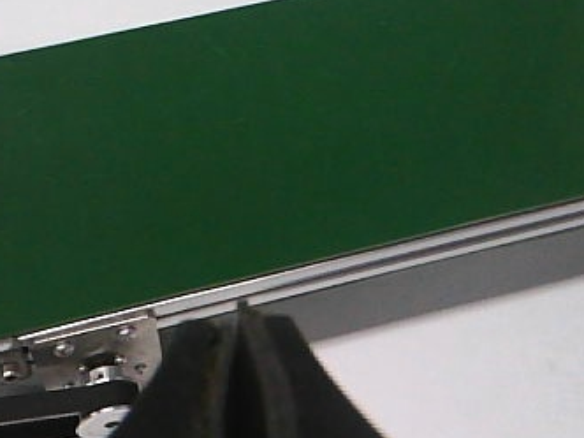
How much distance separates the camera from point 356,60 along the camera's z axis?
15.78 inches

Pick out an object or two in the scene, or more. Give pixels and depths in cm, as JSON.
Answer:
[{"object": "white tabletop", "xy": [581, 394], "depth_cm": 38.8}, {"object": "green belt", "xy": [284, 148], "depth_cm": 37.2}]

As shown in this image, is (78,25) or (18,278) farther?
(78,25)

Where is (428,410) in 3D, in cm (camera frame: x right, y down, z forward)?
(5.8, 8.2, 38.2)

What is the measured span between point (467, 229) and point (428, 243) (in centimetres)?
1.7

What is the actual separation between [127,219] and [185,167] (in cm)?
3.4

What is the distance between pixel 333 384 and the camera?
93mm

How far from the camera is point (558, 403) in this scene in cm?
38.5

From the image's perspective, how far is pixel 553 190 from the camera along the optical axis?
1.189 ft

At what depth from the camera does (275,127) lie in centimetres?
37.9

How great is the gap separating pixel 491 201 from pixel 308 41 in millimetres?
117

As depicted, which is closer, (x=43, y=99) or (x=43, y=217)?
(x=43, y=217)

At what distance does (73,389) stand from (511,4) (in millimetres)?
270

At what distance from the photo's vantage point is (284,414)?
0.301 feet

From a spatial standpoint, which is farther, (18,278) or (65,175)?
(65,175)

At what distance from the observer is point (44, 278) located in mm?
334

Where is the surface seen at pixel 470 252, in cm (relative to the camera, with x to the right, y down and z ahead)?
(7.4, 1.4, 36.5)

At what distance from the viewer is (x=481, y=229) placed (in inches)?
13.98
